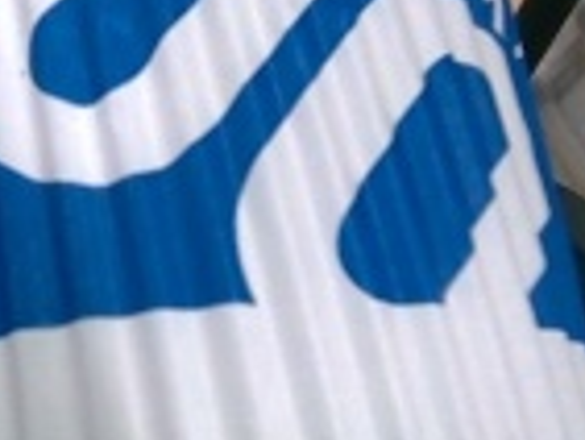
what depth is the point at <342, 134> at 0.062 meters.
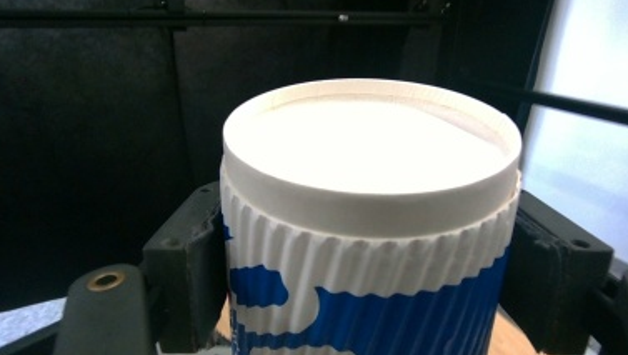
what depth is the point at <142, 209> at 1.214 meters.
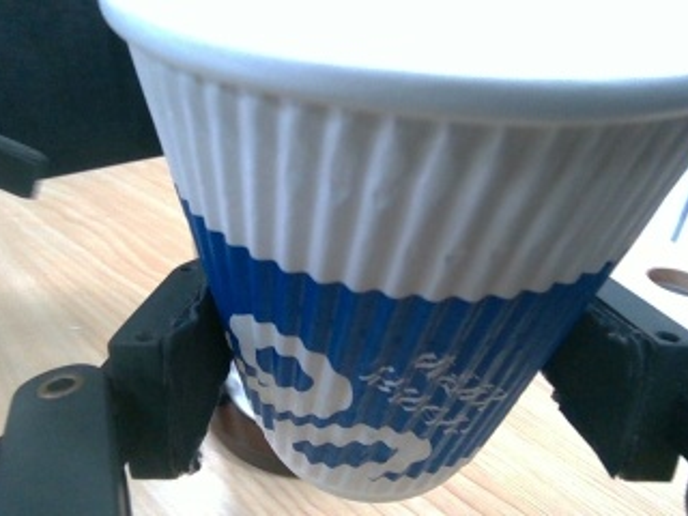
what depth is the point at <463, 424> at 0.072 meters.
